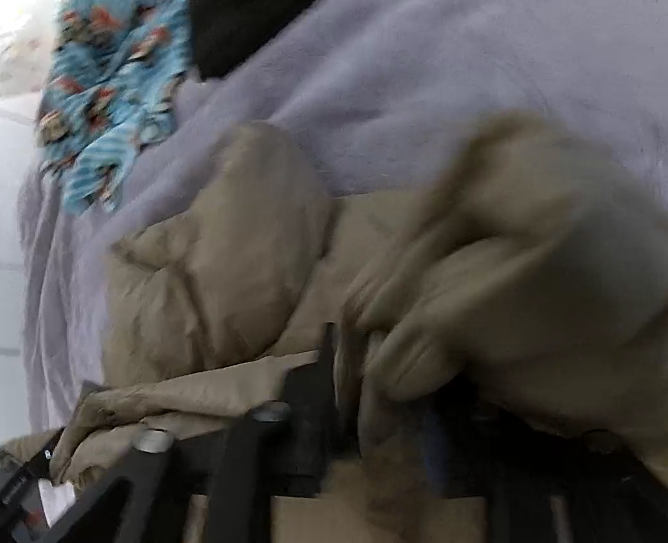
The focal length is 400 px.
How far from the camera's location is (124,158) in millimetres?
402

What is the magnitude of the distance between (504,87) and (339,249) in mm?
115

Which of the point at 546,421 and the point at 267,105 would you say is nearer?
the point at 546,421

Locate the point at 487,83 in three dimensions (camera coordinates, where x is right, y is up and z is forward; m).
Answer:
(0.077, 0.095, 0.174)

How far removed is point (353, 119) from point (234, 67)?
0.14 metres

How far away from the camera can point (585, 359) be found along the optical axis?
0.06 meters

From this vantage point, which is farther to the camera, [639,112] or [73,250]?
[73,250]

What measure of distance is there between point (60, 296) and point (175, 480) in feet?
2.14

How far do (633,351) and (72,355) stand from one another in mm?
671

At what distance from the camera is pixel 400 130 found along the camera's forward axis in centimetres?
20.3

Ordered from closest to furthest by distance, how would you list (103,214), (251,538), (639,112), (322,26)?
(251,538) → (639,112) → (322,26) → (103,214)

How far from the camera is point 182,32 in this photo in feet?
1.25

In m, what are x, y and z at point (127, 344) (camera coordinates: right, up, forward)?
(-0.147, -0.054, 0.252)

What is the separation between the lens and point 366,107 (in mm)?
220

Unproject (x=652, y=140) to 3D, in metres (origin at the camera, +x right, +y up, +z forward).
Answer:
(0.137, 0.054, 0.123)

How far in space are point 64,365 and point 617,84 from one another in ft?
2.42

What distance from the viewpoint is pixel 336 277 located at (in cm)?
17.2

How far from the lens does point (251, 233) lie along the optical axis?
0.573ft

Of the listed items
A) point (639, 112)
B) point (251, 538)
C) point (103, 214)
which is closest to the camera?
point (251, 538)

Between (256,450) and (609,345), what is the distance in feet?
0.23

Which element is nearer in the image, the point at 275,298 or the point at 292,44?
the point at 275,298

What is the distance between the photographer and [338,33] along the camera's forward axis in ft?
0.77

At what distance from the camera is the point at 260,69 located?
0.27 meters
